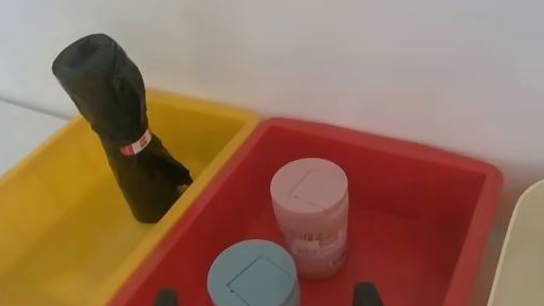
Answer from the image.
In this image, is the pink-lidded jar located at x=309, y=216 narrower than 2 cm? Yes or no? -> No.
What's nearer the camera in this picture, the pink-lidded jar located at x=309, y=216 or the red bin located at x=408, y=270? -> The pink-lidded jar.
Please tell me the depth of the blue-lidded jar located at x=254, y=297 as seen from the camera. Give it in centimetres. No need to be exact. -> 22 cm.
